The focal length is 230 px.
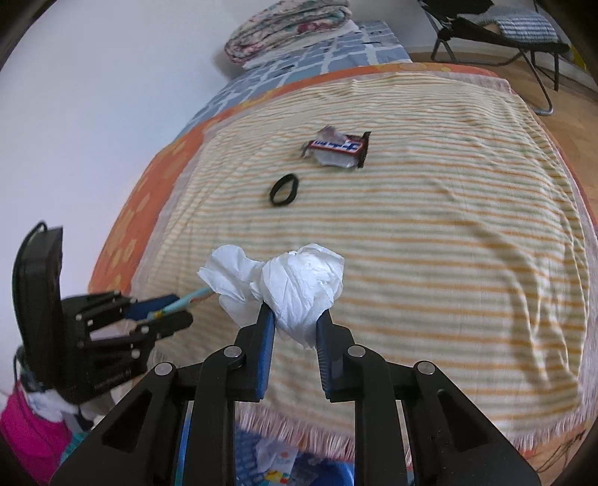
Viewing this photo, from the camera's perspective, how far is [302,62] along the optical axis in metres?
0.645

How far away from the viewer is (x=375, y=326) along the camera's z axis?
14.6 cm

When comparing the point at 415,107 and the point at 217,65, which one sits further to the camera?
the point at 217,65

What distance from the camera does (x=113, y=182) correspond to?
65.9 centimetres

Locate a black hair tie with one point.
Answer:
(283,190)

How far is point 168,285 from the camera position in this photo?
26.5 cm

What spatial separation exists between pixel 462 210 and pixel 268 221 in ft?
0.609

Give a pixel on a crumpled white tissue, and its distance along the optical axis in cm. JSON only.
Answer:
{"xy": [295, 285], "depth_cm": 11.8}

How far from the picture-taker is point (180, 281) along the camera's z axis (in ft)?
0.837

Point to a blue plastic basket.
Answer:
[261,460]

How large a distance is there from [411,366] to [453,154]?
0.648ft

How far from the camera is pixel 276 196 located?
9.78 inches

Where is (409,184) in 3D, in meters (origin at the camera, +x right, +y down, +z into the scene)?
(0.104, -0.058, 0.184)

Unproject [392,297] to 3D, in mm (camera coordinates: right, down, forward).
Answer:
(69, 34, 149)

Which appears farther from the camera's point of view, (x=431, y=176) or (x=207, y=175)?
(x=207, y=175)

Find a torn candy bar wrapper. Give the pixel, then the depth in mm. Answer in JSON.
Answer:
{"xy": [337, 148], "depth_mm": 219}

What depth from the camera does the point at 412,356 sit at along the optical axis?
0.411 feet

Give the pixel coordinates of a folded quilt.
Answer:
(287,30)

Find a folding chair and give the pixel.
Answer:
(497, 33)

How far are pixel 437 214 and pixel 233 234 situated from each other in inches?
8.10

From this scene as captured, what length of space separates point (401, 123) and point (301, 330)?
25.4 cm

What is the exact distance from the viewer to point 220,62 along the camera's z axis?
1009 mm

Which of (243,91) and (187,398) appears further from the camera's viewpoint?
(243,91)
